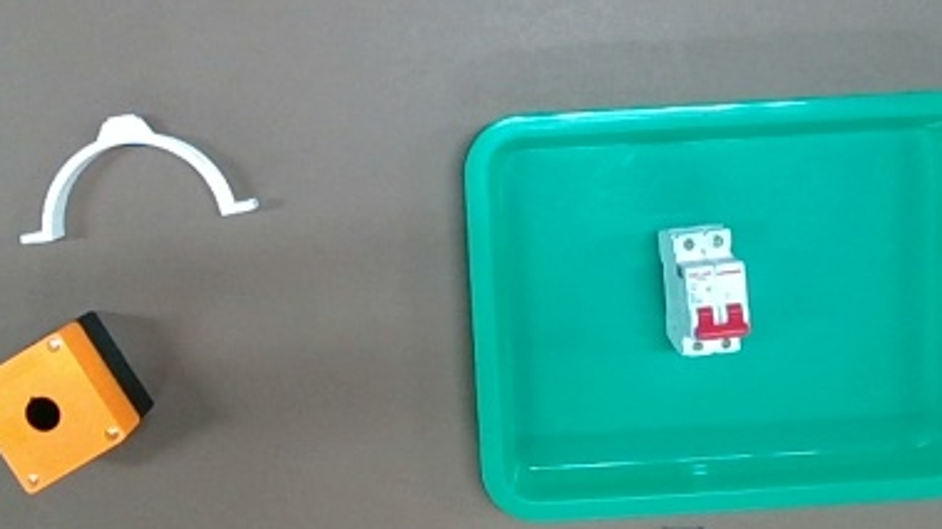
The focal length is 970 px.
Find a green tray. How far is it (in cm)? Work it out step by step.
Location: (851, 396)
Edge pixels: (726, 105), (747, 507)
Size in the image = √((747 - 726)² + (507 - 105)²) = 403 px
Actual size ≈ 26.0 cm
Distance = focal length · actual size / size in the image = 970 · 26.0 / 403 = 62.6 cm
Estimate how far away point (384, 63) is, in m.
0.619
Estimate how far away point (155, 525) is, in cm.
65.3
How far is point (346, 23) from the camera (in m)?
0.616
